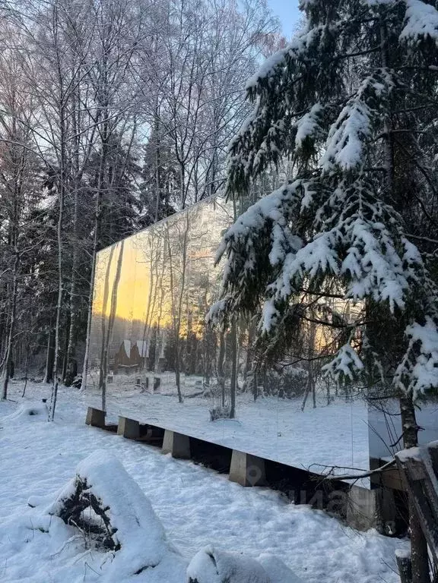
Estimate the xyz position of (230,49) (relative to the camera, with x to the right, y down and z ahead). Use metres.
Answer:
(0.37, -8.10, 16.73)

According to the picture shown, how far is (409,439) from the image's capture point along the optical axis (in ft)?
9.21

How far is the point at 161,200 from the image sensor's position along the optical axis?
1959cm

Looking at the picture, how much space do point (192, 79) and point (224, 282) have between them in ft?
49.5

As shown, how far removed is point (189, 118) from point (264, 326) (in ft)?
50.3

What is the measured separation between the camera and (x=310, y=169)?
337 centimetres

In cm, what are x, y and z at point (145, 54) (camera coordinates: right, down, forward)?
(-227, -735, 1547)

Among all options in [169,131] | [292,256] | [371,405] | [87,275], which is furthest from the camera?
[87,275]

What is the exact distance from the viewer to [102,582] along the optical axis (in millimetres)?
3029

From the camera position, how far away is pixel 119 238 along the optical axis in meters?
20.2

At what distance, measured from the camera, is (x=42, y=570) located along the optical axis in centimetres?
337

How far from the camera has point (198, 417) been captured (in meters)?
6.12

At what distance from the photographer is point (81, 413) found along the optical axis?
485 inches

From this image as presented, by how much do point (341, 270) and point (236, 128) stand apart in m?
15.6

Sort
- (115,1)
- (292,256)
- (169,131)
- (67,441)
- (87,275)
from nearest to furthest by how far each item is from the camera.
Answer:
1. (292,256)
2. (67,441)
3. (115,1)
4. (169,131)
5. (87,275)

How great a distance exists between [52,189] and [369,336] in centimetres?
2019

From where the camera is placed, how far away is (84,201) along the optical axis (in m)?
18.0

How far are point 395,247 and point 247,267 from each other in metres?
0.84

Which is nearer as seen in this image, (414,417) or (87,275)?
(414,417)

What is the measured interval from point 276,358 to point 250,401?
6.24ft

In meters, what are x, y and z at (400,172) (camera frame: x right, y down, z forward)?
(1.26, -0.83, 3.47)

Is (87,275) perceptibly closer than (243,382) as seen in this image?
No

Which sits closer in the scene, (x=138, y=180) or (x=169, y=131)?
(x=169, y=131)
